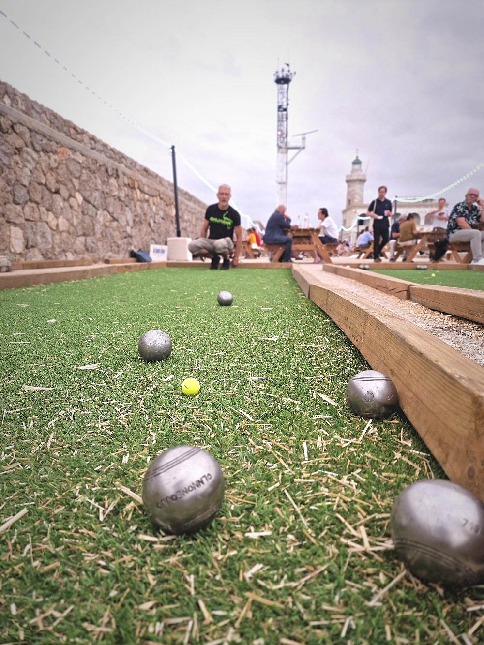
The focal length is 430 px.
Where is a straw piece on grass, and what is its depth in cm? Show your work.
Pixel: (296, 509)
Endpoints: (284, 489), (309, 530)
Size in the image = √((309 - 284)² + (530 - 489)²) = 48 px
Actual size ≈ 4.0 cm
Depth = focal length × actual size / size in the image = 430 × 4.0 / 48 = 35.8 cm
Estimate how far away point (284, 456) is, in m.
0.41
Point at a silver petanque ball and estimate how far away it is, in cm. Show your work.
Pixel: (183, 489)
Endpoints: (168, 532), (199, 447)
Size in the image = √((199 - 168)² + (532 - 447)²) = 90 px
Actual size ≈ 7.4 cm
Depth = focal length × actual size / size in the image = 430 × 7.4 / 90 = 35.4 cm
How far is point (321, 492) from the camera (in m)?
0.38
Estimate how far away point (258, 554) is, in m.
0.34
